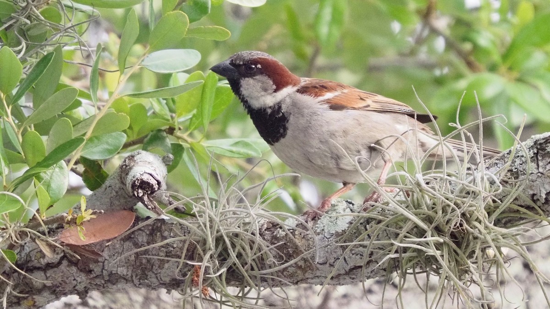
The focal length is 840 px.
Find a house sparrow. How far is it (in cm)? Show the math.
Pixel: (329, 123)
Endpoints: (210, 68), (494, 154)
Size in the image = √((494 - 210)² + (154 - 68)²) = 297 px
True size ≈ 16.4 cm
Distance = focal length · true size / size in the image = 840 · 16.4 / 297 = 46.4 cm
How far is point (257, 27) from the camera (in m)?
0.573
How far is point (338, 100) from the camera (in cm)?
47.8
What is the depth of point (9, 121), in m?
0.341
